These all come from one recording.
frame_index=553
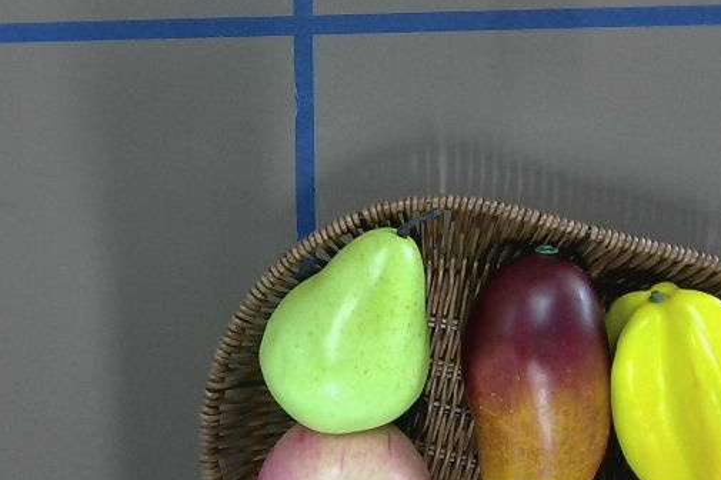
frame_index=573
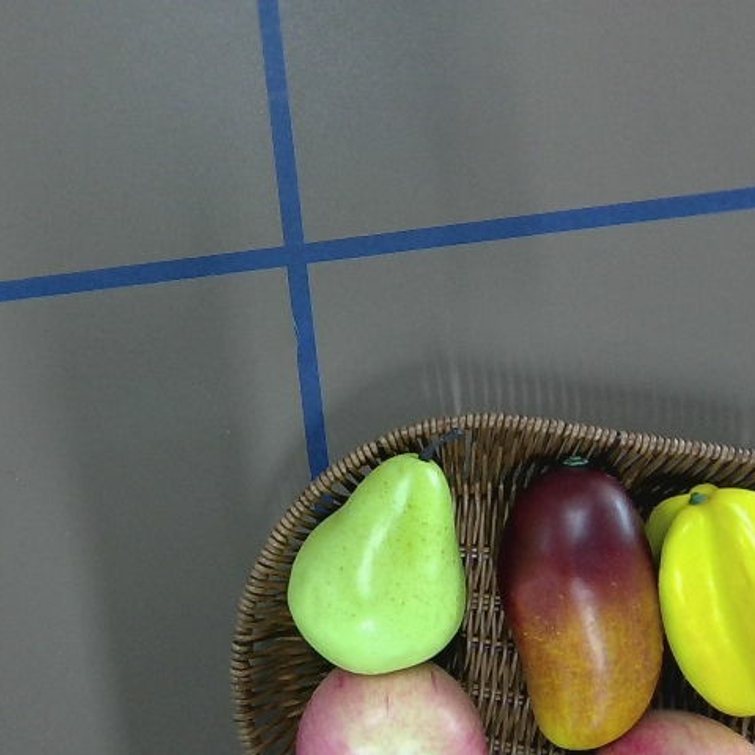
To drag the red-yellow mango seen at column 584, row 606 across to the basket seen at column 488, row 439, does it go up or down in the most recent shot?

up

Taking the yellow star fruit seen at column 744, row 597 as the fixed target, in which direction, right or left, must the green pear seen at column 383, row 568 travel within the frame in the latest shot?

right

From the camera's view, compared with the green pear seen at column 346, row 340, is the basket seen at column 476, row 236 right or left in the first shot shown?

right

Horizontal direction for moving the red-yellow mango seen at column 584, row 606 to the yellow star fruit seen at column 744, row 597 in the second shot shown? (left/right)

right

